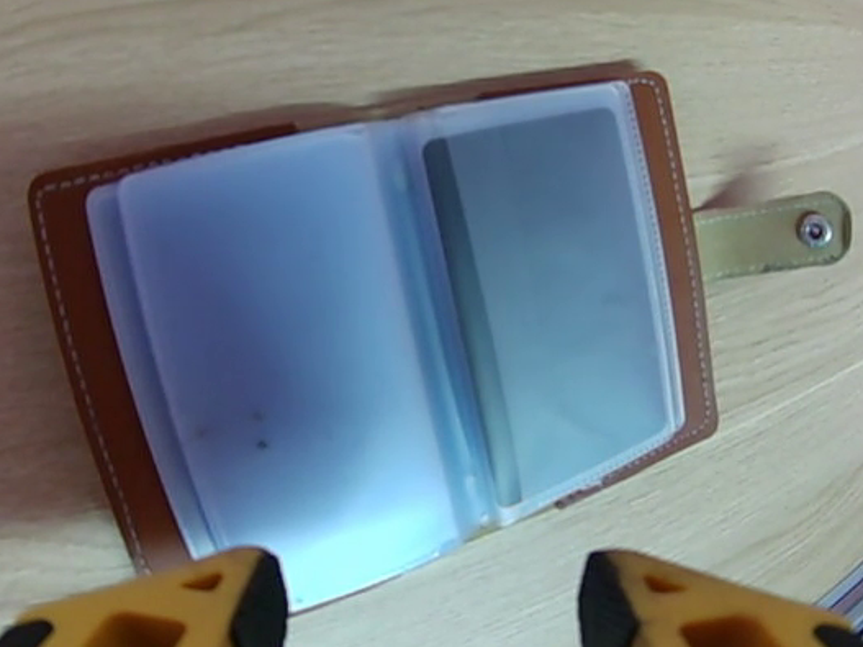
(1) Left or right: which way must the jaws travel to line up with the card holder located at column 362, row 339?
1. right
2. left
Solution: 2.
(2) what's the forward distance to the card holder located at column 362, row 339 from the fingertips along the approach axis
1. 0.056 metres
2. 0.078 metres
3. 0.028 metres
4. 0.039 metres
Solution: 1.
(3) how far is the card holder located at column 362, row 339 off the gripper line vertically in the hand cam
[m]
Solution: 0.004 metres up
